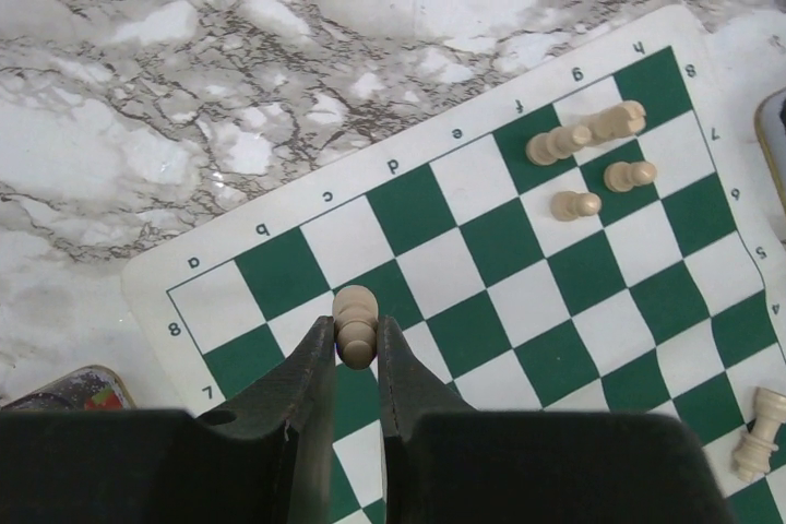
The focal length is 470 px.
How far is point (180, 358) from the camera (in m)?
0.240
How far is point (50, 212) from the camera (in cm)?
22.8
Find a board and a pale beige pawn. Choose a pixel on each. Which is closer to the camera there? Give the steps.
Board: at (619, 310), depth ≈ 26.4 cm
Pale beige pawn: at (629, 175), depth ≈ 23.9 cm
Comparison: 23.9 < 26.4
Closer: pale beige pawn
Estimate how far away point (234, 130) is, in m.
0.234
